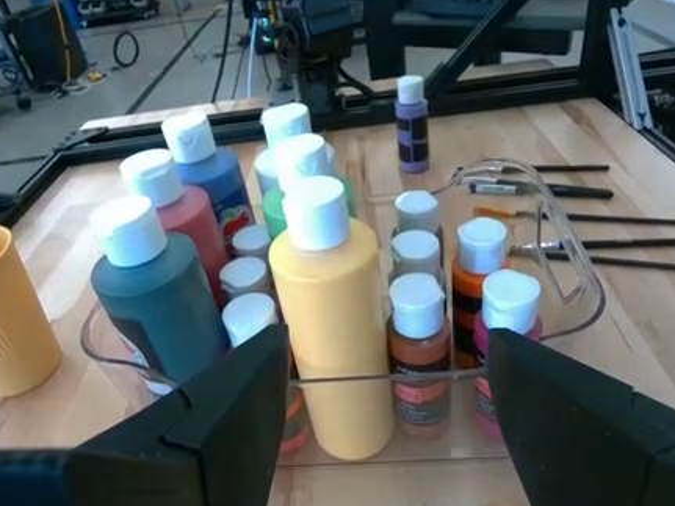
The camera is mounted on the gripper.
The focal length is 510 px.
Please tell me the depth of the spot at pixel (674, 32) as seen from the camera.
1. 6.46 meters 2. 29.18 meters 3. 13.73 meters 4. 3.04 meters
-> 4
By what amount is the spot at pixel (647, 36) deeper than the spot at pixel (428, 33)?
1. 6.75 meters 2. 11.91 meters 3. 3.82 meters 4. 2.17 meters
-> 4
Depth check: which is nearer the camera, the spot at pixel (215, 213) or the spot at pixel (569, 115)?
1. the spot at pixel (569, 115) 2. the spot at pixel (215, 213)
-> 2
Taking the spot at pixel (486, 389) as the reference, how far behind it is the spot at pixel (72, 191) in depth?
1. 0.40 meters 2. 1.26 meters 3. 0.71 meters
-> 1
